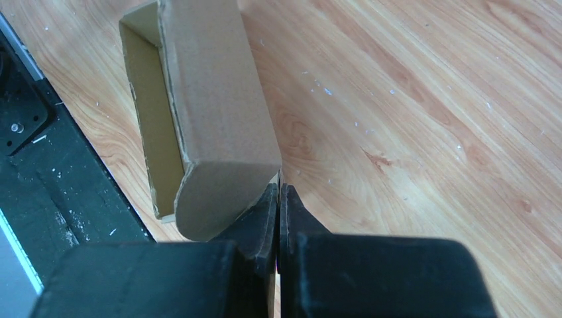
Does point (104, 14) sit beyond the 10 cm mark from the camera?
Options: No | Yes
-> Yes
